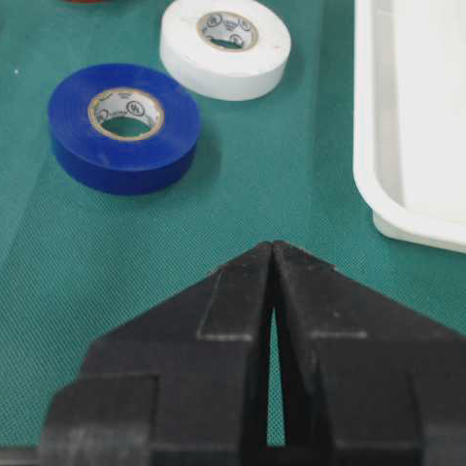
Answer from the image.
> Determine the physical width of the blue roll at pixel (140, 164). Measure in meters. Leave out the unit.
0.070
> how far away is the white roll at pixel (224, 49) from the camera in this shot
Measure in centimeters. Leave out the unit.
34.5
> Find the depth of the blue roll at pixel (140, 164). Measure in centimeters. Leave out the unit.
28.8
